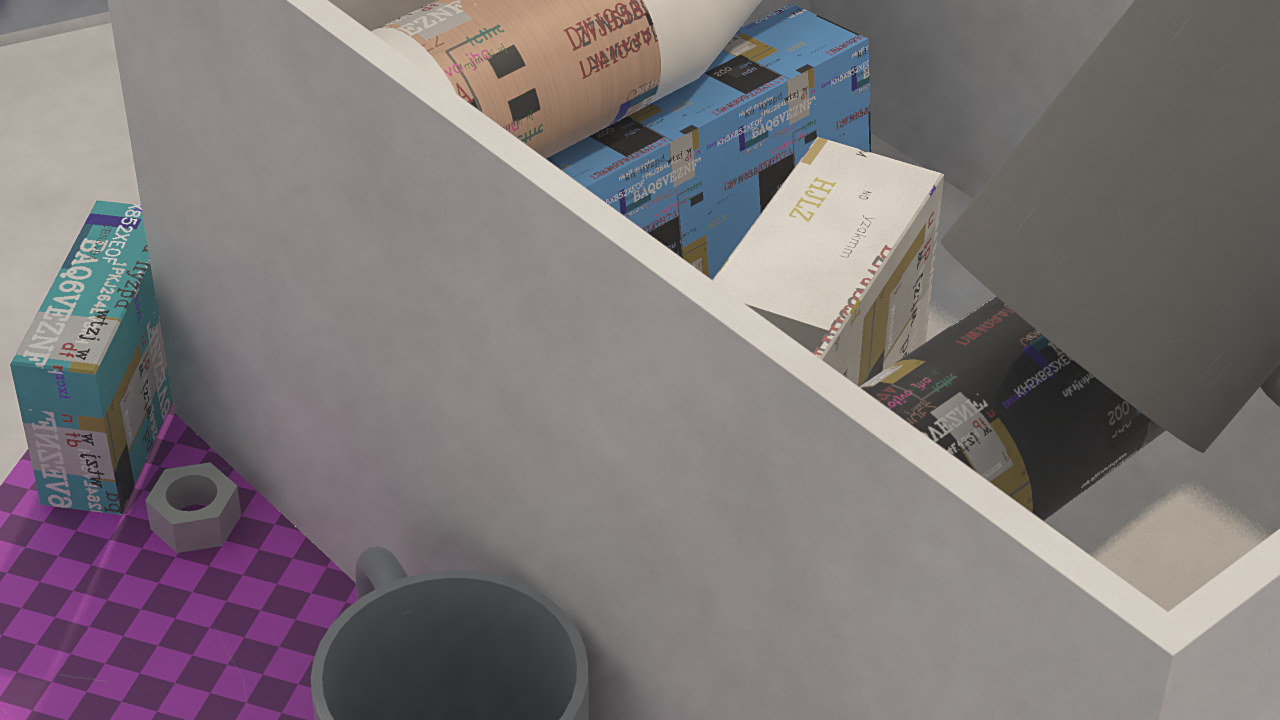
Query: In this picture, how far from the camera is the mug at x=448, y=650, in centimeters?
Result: 71.9 centimeters.
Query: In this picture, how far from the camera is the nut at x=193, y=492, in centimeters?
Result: 82.3 centimeters.
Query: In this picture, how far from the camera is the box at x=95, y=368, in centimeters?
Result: 78.2 centimeters.
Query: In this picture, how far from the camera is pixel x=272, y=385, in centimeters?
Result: 78.2 centimeters.
